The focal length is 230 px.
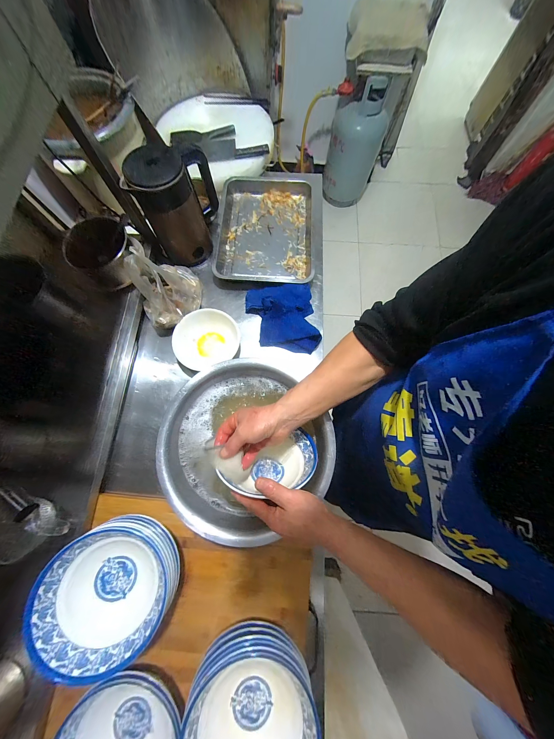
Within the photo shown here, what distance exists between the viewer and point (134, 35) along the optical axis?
0.75 metres

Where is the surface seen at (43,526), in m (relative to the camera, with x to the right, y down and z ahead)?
(-0.442, 0.296, 0.443)

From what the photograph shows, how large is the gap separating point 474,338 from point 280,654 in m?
0.54

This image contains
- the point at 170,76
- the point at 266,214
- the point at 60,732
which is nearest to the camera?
the point at 60,732

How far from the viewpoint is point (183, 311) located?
0.64m

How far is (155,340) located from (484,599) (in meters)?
0.79

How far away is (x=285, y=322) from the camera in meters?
0.63

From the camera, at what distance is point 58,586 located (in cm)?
38.5

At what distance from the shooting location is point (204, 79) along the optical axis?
0.87 metres

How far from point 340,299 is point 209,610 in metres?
1.82

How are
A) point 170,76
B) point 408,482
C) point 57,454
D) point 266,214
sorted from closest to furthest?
1. point 408,482
2. point 57,454
3. point 266,214
4. point 170,76

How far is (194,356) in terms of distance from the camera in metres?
0.63

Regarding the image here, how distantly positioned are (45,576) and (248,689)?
0.38m

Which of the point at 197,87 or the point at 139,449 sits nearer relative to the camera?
the point at 139,449

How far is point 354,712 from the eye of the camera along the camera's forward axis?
0.55 meters

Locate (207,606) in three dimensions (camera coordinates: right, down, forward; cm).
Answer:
(-14.1, 48.4, 48.0)

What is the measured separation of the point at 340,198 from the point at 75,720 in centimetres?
266.9

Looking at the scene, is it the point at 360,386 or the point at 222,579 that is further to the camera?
the point at 222,579

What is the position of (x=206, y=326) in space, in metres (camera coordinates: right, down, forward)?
(-0.186, -0.114, 0.623)

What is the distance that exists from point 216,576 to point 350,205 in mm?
2564

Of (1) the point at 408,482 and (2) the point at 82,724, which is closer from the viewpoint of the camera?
(1) the point at 408,482

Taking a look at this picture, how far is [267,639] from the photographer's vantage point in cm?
38.8

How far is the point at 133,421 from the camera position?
0.60 meters
